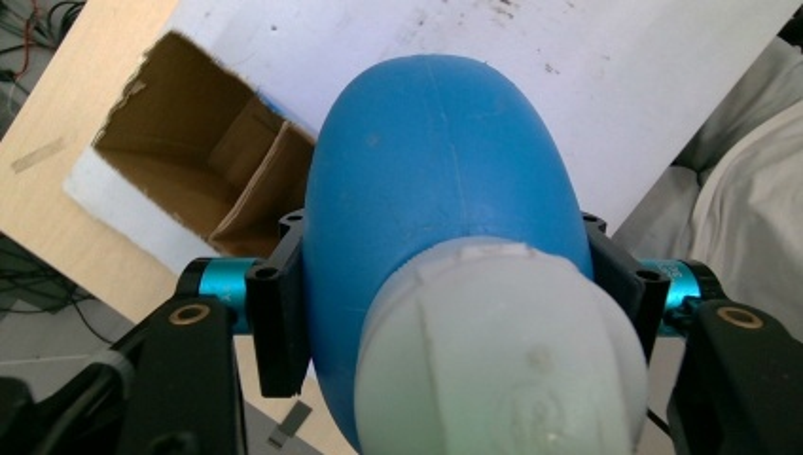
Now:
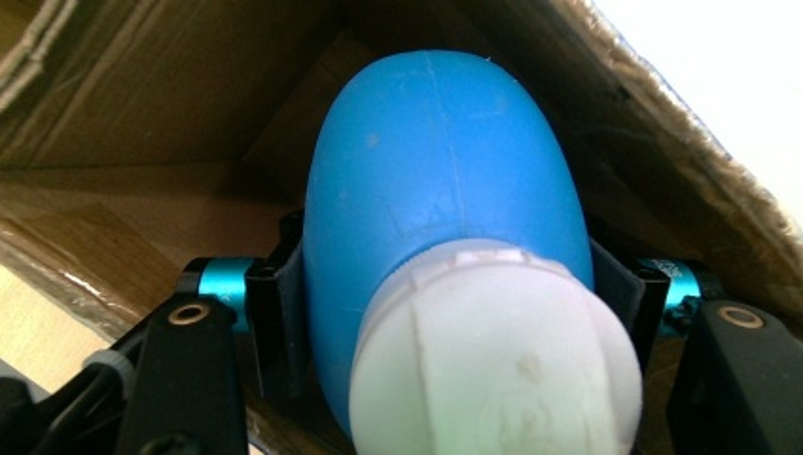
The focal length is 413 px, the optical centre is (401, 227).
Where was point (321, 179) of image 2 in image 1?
on the gripper
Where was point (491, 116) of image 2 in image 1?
moved
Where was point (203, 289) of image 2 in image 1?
on the gripper
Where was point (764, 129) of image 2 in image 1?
hidden
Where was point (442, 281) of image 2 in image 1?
moved
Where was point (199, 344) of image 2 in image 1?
on the gripper
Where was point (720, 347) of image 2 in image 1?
on the gripper
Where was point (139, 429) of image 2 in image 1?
on the gripper
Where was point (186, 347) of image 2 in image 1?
on the gripper
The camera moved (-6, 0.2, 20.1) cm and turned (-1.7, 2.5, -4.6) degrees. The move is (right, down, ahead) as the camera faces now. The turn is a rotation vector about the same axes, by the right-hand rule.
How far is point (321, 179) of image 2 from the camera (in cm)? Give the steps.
Same point in image 1: it moves with the camera, so can't triangulate
Depth ≈ 9.0 cm
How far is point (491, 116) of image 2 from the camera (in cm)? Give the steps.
Same point in image 1: it moved, so can't triangulate
Depth ≈ 8.7 cm
